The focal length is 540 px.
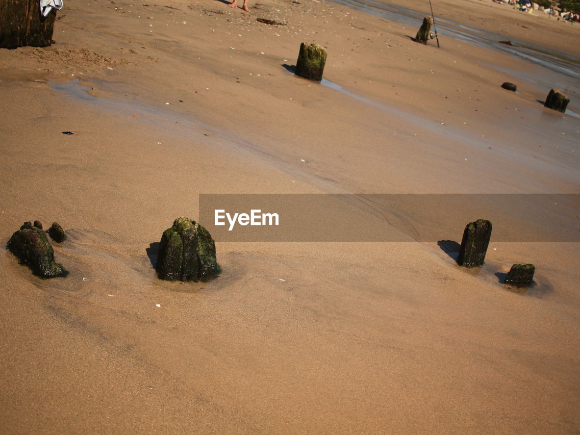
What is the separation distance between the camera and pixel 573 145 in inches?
397

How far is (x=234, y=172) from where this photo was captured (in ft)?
18.1

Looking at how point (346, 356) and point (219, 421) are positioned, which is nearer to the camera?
point (219, 421)

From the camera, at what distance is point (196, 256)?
366cm

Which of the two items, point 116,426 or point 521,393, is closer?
point 116,426

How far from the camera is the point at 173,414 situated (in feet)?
8.49

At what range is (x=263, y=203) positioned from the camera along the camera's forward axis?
16.6 ft

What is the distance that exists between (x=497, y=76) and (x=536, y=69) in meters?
4.63

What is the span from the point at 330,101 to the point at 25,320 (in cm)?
699

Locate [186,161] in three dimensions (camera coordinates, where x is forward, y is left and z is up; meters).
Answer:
(5.53, 1.06, 0.58)

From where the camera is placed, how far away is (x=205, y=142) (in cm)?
613

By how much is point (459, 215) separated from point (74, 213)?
399 centimetres

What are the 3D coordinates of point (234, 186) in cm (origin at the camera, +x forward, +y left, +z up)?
(524, 54, 30)

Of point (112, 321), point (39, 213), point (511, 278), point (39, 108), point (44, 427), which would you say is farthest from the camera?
point (39, 108)

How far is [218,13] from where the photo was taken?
13861 mm

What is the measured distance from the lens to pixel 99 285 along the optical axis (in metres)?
3.35

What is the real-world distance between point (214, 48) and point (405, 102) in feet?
12.8

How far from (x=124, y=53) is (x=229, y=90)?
1919 mm

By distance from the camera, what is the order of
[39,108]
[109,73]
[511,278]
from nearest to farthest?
1. [511,278]
2. [39,108]
3. [109,73]

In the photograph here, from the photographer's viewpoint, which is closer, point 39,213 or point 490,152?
point 39,213

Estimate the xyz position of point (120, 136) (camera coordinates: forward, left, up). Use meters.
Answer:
(5.74, 1.80, 0.86)

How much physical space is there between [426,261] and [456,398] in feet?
5.87

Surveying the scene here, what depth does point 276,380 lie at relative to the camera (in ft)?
9.69
